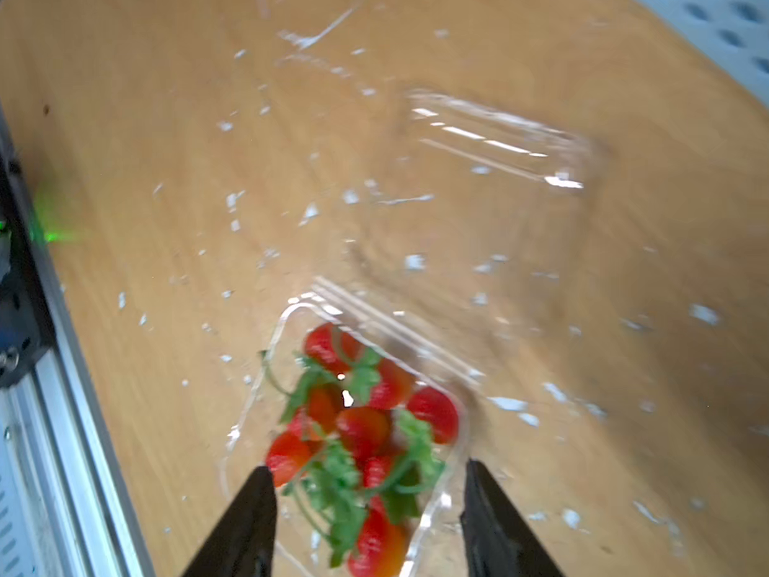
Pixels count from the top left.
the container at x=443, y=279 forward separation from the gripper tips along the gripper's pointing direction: 0.11 m
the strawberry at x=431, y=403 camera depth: 0.19 m
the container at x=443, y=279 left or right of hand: right
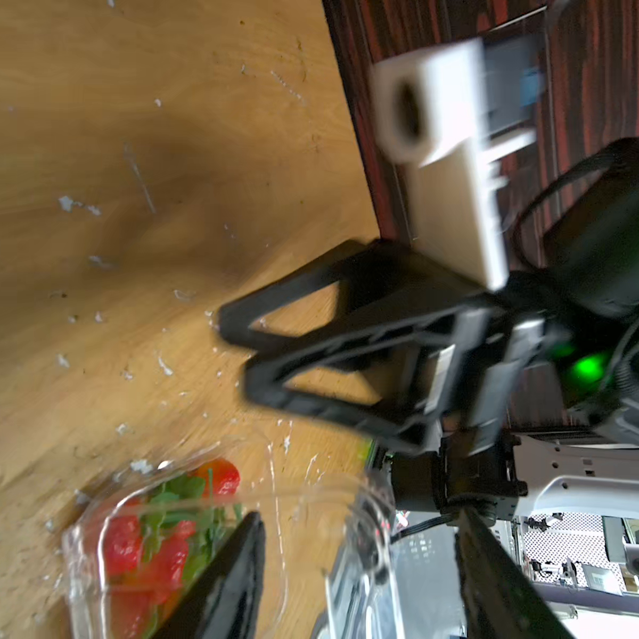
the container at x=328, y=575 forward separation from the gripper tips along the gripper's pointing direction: 0.12 m
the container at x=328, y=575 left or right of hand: left
